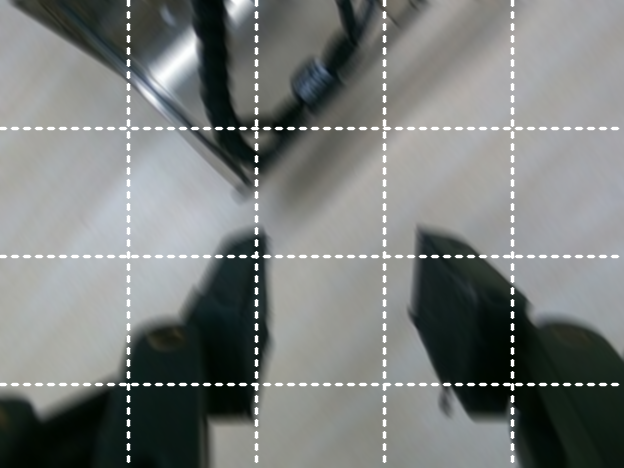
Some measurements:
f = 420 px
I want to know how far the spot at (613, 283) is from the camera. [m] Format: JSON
{"value_m": 0.173}
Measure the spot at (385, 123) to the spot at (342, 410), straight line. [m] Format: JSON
{"value_m": 0.122}
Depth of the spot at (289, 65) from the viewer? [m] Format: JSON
{"value_m": 0.175}
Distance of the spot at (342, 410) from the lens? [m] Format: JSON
{"value_m": 0.181}
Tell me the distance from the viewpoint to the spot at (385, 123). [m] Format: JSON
{"value_m": 0.174}
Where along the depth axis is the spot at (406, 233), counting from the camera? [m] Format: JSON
{"value_m": 0.176}
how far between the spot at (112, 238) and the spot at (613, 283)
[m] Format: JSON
{"value_m": 0.211}
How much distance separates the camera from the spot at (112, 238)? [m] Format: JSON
{"value_m": 0.182}
